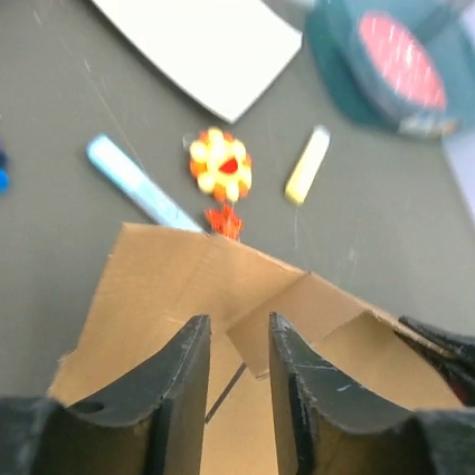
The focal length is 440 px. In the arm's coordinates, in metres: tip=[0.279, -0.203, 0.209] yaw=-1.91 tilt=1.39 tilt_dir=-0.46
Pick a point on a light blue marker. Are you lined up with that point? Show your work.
Light blue marker: at (106, 155)
Going straight down, the gripper lands at: (83, 407)
Gap right in the image ≈ -0.021 m (measured parallel to the ground, though from here the point appears right of the landing spot)
Gap up in the image ≈ 0.187 m
Image right, in the arm's axes = (cos(yaw), sin(yaw)) = (cos(-1.91), sin(-1.91)) = (-0.333, -0.943)
Image up, in the arm's axes = (-sin(yaw), cos(yaw)) = (0.943, -0.333)
Move = gap right · image right + gap up · image up = -0.021 · (-0.333, -0.943) + 0.187 · (0.943, -0.333) = (0.183, -0.042) m
Target = tip + move = (0.279, -0.203) + (0.183, -0.042) = (0.462, -0.245) m
Distance to move = √(0.183² + (-0.042)²) = 0.188 m
Lined up (within 0.02 m)? 0.188 ≥ 0.02, so no
